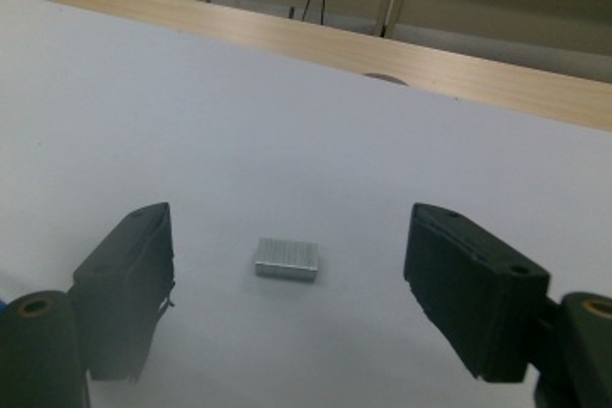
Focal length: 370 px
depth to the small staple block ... 14 centimeters.
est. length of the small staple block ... 2 centimeters.
